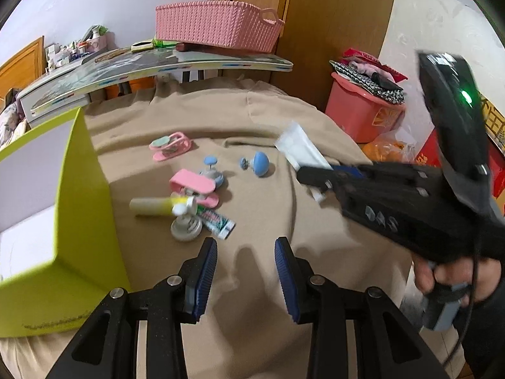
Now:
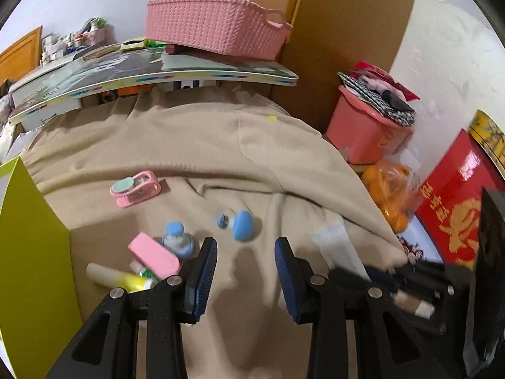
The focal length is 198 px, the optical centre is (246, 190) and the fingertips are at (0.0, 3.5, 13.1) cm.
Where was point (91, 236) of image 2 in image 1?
[130, 185]
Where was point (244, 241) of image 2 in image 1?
[261, 177]
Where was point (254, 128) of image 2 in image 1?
[261, 103]
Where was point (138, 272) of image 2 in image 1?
[180, 196]
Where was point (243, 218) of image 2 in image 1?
[261, 157]
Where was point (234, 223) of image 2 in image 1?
[254, 161]
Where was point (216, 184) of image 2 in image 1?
[236, 140]
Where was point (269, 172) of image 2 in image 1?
[277, 129]
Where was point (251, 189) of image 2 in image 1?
[265, 144]
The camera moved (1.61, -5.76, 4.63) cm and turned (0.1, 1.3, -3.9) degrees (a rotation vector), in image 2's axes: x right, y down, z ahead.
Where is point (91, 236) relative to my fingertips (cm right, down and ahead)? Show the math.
Match in image 1: (130, 185)
Lens distortion: too large to triangulate
Depth by eye ≈ 13.7 cm
Right of the camera ≈ -14.4 cm
Down from the camera ≈ 4.3 cm
From the fingertips = (right, down, depth) - fingertips = (-14.4, 4.3, 13.7) - (0.0, 3.5, 13.1) = (-14.4, 0.8, 0.6) cm
If I closed now, would that point be between the fingertips? no
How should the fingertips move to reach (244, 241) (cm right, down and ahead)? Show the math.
Match in image 1: (261, 177)
Lens distortion: small
With the camera's turn undone = (261, 177) rotated by (-0.1, -1.3, 3.9) degrees = (257, 178)
Shift in y = 178 - 241 = -63 px
Pixels from centre = 178 - 190 = -12 px
Depth = (focal length × move down - pixels from centre × move ahead) / shift = (198 × (-5.76) - (-12) × 4.63) / (-63) = (-1140.48 - (-55.56)) / (-63) = -1084.92 / (-63) = 17.2 cm
Right of the camera = (x - centre x) × depth / focal length = (244 - 246) × 17.2 / 198 = -0.2 cm
Down from the camera = (y - centre y) × depth / focal length = (241 - 190) × 17.2 / 198 = 4.4 cm
From the fingertips = (right, down, depth) - fingertips = (-0.2, 4.4, 17.2) - (0.0, 3.5, 13.1) = (-0.2, 0.9, 4.1) cm
If I closed now, would that point be between the fingertips? no
